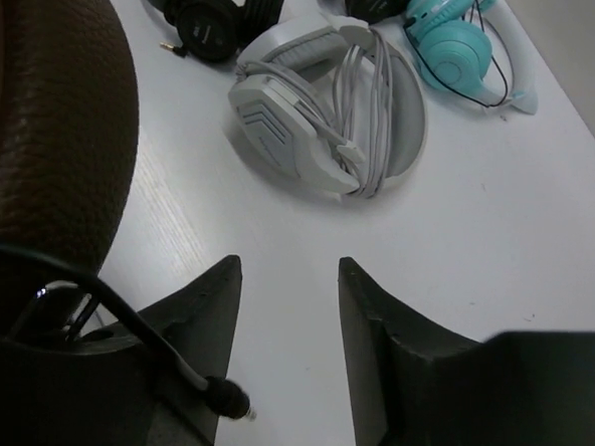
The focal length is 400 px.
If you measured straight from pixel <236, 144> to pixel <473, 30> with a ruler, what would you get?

Straight line: 31.1 cm.

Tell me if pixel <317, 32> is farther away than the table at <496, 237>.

No

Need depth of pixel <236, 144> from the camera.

I'd estimate 41.5 cm.

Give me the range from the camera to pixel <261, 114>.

I'd say 34.5 cm.

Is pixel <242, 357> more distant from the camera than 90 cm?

No

